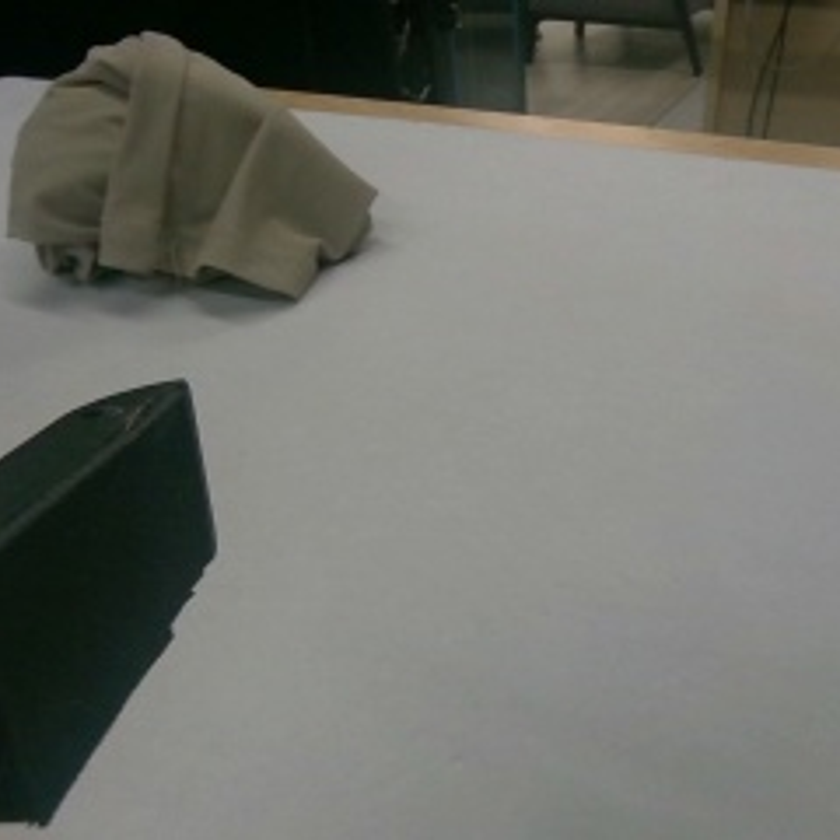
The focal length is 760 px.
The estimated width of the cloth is 0.090 m.
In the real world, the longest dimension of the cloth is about 0.142 m.
